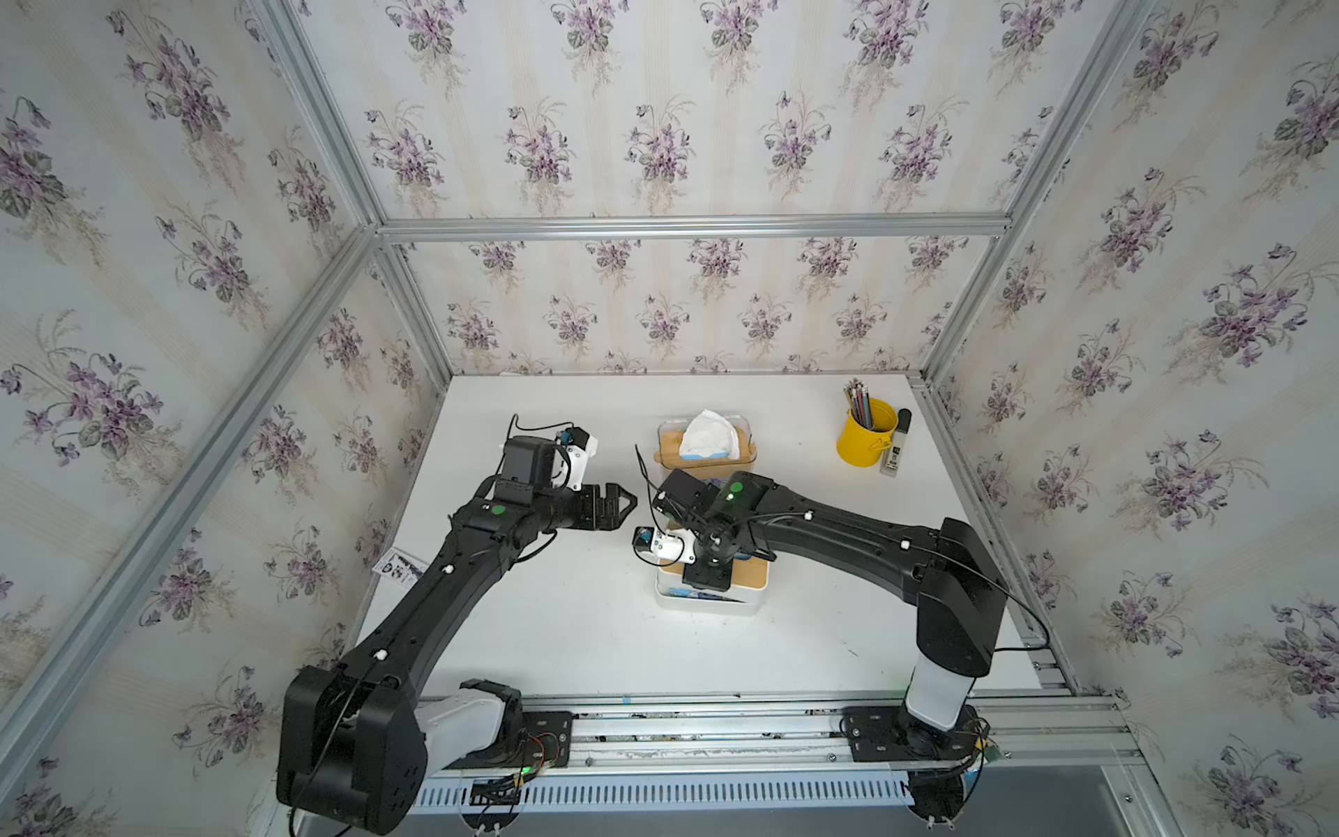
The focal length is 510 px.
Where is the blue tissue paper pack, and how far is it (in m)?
(708, 436), 0.984 m
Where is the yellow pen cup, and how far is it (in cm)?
(859, 446), 100.3 cm
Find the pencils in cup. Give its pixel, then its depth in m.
(857, 395), 0.970 m
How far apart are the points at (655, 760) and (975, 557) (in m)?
0.54
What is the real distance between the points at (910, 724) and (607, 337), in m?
0.92
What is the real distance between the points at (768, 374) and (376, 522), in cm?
91.6
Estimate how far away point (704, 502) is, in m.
0.65
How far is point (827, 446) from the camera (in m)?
1.11
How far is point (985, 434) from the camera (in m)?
1.10
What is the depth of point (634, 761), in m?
0.73
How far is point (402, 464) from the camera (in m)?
1.08
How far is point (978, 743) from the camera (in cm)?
74.3
